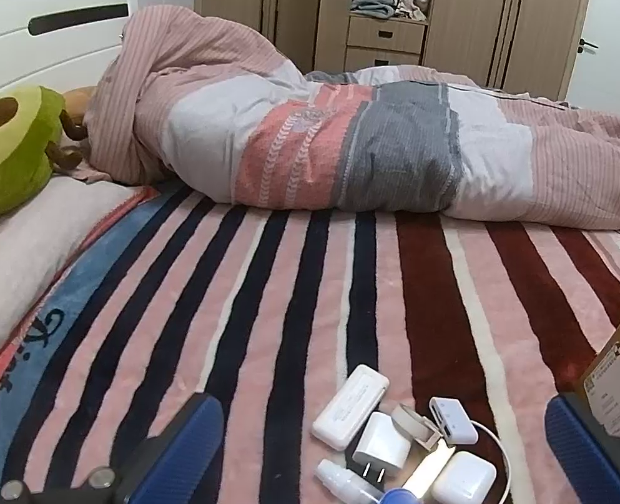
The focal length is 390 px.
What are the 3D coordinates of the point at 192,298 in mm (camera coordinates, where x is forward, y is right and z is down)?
(456, -146, 55)

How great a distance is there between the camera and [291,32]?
1865 millimetres

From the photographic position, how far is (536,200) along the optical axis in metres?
0.560

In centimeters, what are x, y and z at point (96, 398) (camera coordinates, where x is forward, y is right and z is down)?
(33.1, -22.9, 14.1)

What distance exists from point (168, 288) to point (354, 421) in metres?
0.294

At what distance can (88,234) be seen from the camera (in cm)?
53.5

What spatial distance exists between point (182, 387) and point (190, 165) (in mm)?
375

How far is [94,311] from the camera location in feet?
1.417

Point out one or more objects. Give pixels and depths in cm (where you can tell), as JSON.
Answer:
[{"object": "small bottle", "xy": [344, 486], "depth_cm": 25.5}, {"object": "cable", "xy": [453, 420]}, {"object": "rolled duvet", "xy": [418, 155], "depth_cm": 55.3}, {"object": "white charger plug", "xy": [381, 440], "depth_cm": 28.2}, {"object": "white power bank", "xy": [350, 406], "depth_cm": 31.6}, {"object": "white earbud case", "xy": [464, 481], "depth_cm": 24.7}]

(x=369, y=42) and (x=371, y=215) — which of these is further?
(x=369, y=42)

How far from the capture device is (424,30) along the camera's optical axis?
5.794 feet

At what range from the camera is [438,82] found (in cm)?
97.0

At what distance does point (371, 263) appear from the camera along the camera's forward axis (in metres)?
0.515

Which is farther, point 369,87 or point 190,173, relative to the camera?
point 369,87

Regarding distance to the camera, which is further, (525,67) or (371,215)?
(525,67)

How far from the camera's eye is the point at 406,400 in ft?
1.091

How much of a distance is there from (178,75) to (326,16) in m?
1.172
